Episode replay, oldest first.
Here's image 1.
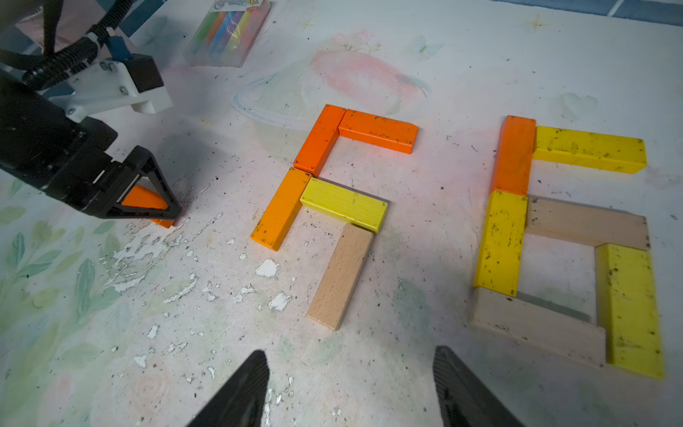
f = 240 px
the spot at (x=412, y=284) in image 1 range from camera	225 mm
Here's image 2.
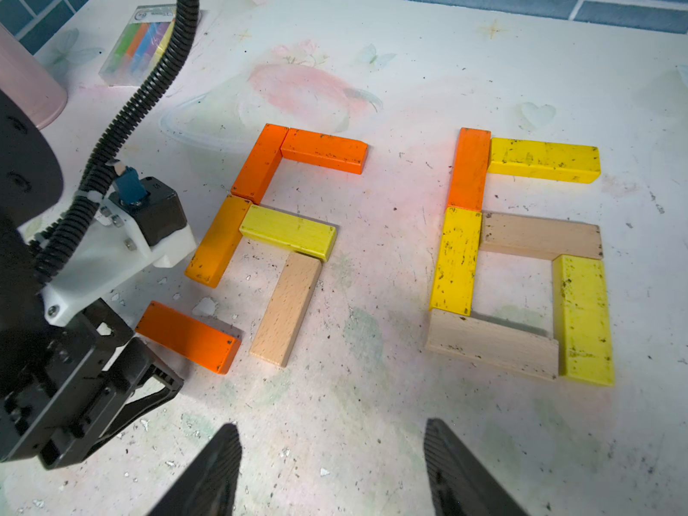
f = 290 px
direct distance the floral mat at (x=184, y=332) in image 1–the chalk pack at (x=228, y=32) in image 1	434 mm
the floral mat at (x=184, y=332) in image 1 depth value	238 mm
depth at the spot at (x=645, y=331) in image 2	235 mm
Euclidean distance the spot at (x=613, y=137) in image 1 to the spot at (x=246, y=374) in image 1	355 mm
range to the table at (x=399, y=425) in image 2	216 mm
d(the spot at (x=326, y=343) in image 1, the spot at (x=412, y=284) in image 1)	93 mm
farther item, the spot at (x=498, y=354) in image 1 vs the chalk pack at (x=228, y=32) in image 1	the chalk pack at (x=228, y=32) in image 1
